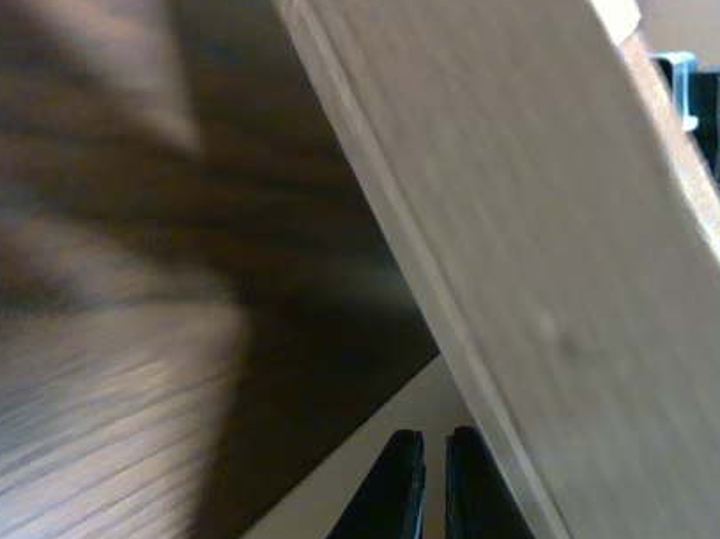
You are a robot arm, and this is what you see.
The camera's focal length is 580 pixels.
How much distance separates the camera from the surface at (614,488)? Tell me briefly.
The distance between the lens and the surface at (614,488) is 0.083 m.

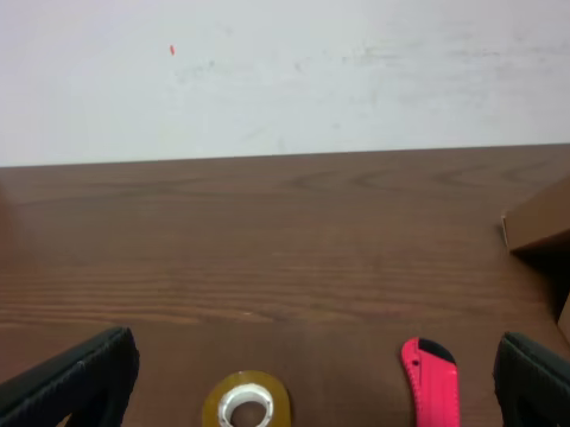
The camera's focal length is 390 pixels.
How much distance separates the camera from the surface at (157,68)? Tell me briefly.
The distance between the lens and the surface at (157,68) is 0.548 m.

